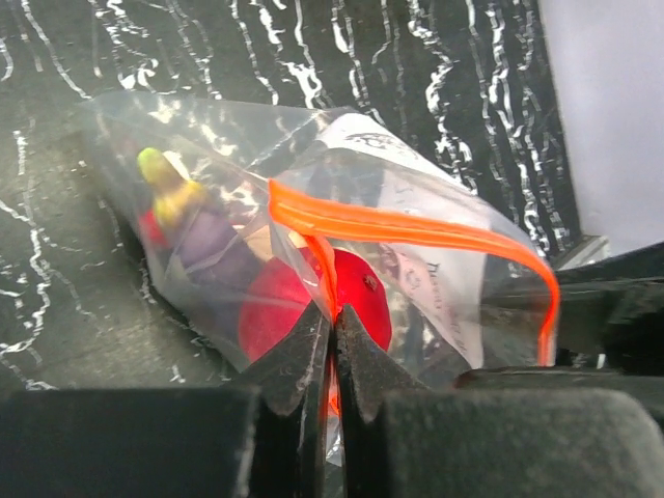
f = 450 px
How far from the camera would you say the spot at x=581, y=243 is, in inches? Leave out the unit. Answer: 26.6
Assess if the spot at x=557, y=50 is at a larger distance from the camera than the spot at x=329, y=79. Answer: yes
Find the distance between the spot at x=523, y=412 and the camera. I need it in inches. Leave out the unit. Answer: 1.3
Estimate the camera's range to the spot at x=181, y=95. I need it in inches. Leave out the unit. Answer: 13.1
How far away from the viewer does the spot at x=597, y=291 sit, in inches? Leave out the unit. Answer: 6.0
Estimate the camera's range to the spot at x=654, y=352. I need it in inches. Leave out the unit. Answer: 6.6
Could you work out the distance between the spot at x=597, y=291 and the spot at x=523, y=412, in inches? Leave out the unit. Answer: 5.6
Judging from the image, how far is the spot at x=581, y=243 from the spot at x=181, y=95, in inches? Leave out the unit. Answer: 24.0
